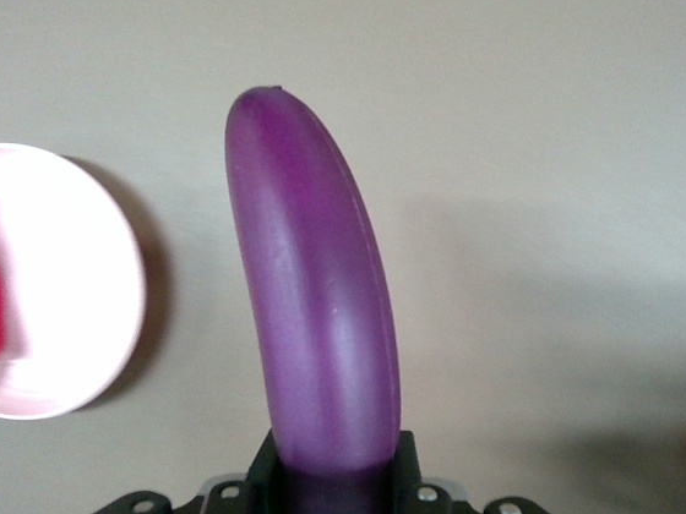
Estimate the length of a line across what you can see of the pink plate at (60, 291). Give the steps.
True size ≈ 18.4 cm
Edges: (60, 157), (60, 414)
Apparent size = 414 - 157 = 257 px
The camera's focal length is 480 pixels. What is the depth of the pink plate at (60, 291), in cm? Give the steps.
Depth = focal length × true size / apparent size = 480 × 18.4 / 257 = 34.4 cm
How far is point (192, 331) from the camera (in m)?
0.354
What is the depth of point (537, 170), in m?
0.324
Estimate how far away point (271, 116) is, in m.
0.122
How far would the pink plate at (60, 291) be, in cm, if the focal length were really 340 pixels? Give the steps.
Depth = focal length × true size / apparent size = 340 × 18.4 / 257 = 24.3 cm
